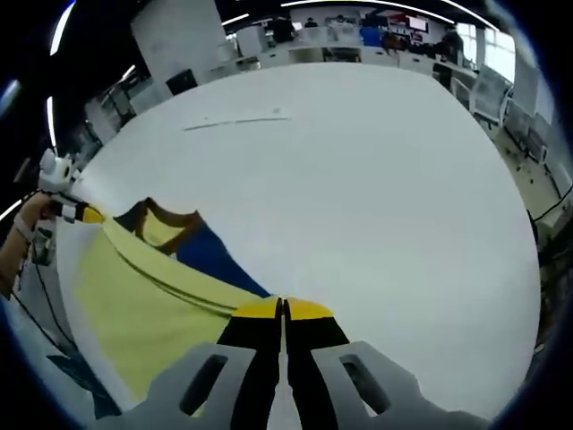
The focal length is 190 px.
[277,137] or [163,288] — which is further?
[277,137]

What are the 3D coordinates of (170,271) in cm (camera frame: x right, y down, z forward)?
(-12.2, 6.1, 17.2)

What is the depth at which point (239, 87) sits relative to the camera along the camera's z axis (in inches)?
22.26

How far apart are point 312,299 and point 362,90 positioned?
0.460 meters

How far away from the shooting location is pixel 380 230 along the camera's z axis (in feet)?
0.510

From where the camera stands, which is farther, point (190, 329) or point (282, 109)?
point (282, 109)

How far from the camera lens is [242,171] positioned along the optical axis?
0.804 ft

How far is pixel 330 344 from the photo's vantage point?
2.46 inches

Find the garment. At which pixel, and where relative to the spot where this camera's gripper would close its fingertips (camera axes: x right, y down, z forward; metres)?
(135, 296), offset (-0.190, 0.043, 0.034)

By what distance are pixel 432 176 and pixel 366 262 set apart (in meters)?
0.147

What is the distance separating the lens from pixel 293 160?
0.775ft

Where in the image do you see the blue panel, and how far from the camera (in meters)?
(214, 256), 0.170 meters

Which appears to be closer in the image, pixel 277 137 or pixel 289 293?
pixel 289 293

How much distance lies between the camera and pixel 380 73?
17.61 inches

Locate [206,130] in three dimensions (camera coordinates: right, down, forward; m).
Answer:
(-0.174, -0.191, 0.374)

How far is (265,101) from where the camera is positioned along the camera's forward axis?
39.6cm

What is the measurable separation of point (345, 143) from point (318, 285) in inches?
7.46

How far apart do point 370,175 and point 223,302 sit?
0.651 ft

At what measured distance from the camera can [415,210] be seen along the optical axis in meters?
0.157
